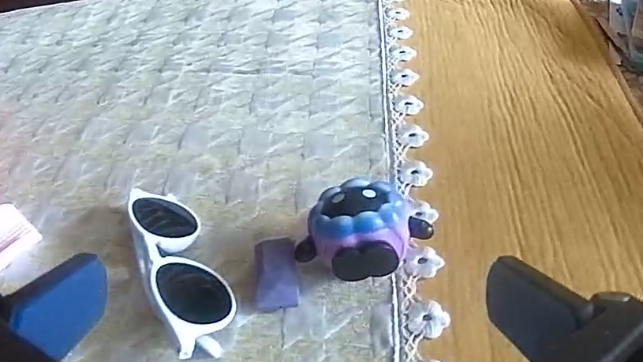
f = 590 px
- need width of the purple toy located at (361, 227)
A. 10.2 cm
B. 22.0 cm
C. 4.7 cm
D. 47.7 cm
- C. 4.7 cm
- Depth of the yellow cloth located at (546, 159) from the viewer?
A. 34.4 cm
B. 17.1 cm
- A. 34.4 cm
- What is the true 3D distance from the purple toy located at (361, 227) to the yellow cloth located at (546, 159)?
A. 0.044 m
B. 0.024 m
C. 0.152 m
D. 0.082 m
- C. 0.152 m
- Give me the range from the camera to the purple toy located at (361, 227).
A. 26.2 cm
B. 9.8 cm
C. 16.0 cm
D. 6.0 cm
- A. 26.2 cm
